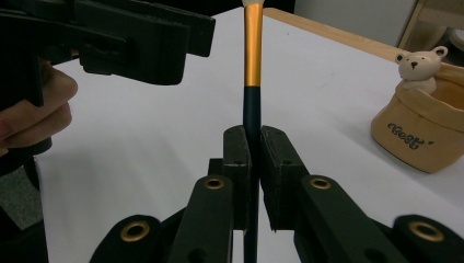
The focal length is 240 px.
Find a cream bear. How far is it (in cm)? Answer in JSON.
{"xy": [419, 63], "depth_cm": 19.3}
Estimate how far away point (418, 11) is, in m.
1.155
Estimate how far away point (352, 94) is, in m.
0.325
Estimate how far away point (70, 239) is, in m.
0.207
